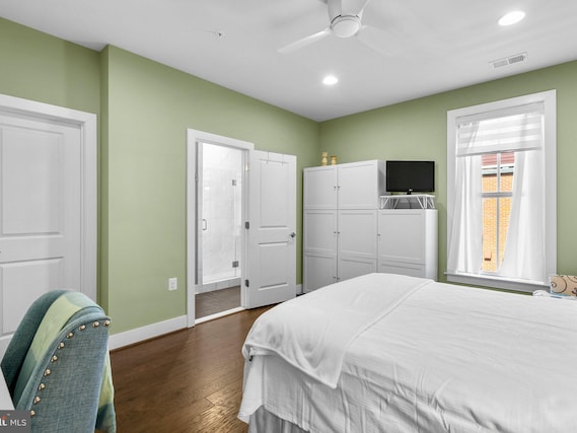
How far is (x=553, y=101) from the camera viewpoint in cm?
319

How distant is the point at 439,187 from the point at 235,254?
3533 mm

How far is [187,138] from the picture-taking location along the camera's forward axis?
342cm

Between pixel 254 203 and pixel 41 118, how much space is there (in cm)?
227

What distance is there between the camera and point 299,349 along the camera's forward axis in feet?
4.76

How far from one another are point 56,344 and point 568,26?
3780 mm

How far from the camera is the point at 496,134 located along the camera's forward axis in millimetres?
3556

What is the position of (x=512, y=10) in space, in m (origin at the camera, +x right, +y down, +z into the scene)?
(1.65, -1.51, 2.35)

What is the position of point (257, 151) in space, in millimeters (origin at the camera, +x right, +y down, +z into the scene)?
(-409, -843, 4113)

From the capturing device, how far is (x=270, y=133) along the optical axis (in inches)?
174

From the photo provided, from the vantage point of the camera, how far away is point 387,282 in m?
2.29

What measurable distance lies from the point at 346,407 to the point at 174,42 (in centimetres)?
304

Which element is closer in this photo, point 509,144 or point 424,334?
point 424,334

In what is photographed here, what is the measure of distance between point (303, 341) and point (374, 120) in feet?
12.6

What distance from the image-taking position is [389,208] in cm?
425

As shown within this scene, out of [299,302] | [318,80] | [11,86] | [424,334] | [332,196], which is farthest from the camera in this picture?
[332,196]

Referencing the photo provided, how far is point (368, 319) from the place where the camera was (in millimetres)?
1574

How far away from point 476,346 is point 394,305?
0.55 metres

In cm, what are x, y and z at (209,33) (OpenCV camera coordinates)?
(-67, -154, 267)

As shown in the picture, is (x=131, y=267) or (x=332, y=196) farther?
(x=332, y=196)

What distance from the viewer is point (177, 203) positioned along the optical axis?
3.36 metres

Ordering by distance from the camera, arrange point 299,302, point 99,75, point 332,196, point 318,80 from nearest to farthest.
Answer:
point 299,302 < point 99,75 < point 318,80 < point 332,196

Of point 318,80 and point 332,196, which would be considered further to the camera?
point 332,196
